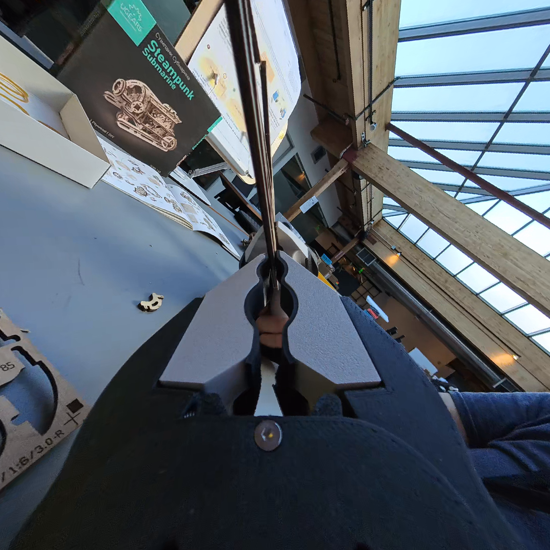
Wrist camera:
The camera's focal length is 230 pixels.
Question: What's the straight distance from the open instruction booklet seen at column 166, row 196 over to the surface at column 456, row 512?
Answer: 16.6 inches

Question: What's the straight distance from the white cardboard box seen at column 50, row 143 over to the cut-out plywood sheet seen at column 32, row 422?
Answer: 8.3 inches

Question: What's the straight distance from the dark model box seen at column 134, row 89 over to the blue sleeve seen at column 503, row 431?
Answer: 28.6 inches

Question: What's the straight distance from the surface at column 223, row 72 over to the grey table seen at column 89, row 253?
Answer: 20.1 inches

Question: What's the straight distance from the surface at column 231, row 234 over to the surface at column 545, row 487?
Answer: 25.2 inches

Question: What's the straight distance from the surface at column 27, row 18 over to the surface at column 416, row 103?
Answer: 231.8 inches

